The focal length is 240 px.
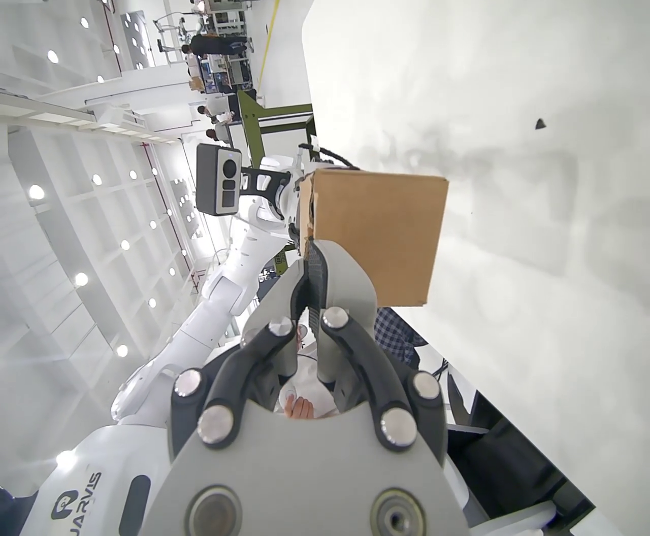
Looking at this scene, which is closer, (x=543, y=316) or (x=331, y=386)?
(x=331, y=386)

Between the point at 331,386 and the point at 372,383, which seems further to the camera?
the point at 331,386

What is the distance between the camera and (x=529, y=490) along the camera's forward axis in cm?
46.6

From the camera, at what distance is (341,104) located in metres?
0.449

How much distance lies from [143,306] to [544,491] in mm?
6165

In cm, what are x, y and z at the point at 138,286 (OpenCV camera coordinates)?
(-387.3, 58.7, 487.0)

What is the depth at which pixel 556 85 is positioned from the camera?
147mm

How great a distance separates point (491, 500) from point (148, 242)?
22.046ft

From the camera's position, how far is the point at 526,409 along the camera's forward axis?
0.237 meters

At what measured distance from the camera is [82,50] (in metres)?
3.924

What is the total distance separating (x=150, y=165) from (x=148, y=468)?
751.0 centimetres

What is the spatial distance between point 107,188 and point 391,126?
622.9cm

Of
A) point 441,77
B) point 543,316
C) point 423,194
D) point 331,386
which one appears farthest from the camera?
point 441,77

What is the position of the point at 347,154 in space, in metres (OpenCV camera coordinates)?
(0.048, -0.211, 0.486)

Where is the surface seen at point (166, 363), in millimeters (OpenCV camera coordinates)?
(-323, 218, 479)

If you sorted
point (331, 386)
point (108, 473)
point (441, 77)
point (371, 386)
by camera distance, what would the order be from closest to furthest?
point (371, 386) < point (331, 386) < point (441, 77) < point (108, 473)

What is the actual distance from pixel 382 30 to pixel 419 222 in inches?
11.48

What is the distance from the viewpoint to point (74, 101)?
139.67 inches

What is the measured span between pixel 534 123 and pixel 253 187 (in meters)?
0.278

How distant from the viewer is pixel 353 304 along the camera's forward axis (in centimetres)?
9.4

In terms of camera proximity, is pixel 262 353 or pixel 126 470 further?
pixel 126 470

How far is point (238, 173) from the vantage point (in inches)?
9.63

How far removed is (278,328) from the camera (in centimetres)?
8.3
